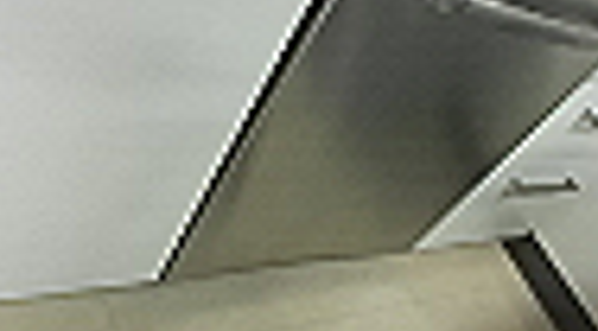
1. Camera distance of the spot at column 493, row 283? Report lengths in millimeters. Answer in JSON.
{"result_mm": 1619}
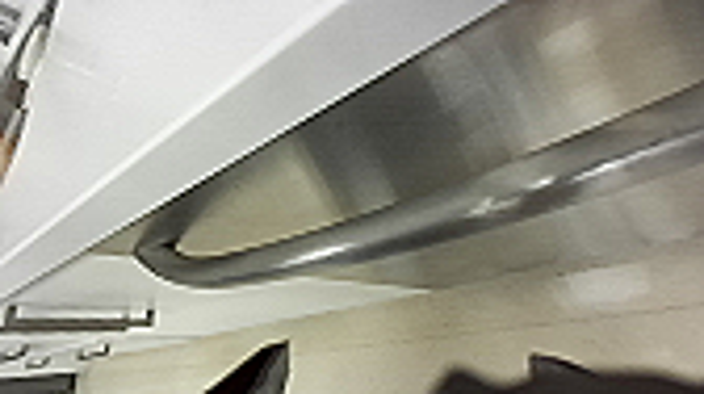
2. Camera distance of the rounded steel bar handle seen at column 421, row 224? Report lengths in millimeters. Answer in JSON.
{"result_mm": 183}
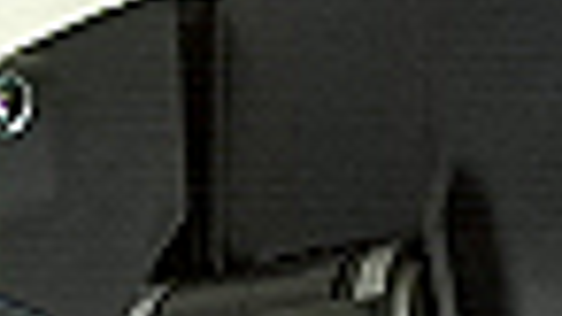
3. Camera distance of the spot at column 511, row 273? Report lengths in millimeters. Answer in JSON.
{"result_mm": 375}
